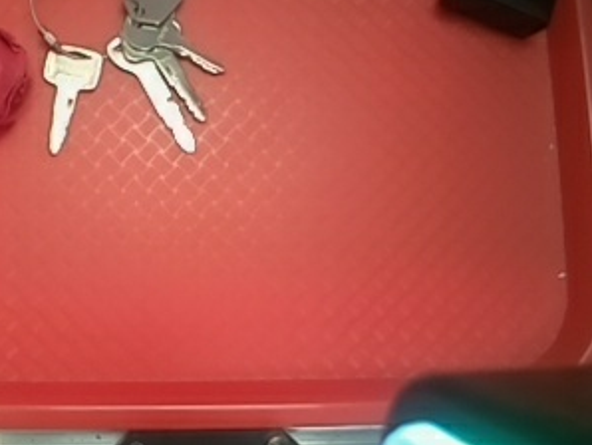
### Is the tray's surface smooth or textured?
Textured.

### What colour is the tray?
The tray is red.

### distance camera the surface at column 187, row 183
No need to be exact.
294 mm

### How far do you reckon the orange-red tray @ column 142, row 291 is from the surface at column 428, row 50? No need to be exact.
175 mm

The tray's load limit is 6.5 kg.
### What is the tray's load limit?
The tray's load limit is 6.5 kg.

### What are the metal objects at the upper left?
They are keys.

### What's the camera's distance to the orange-red tray @ column 142, row 291? No need to be exact.
284 mm

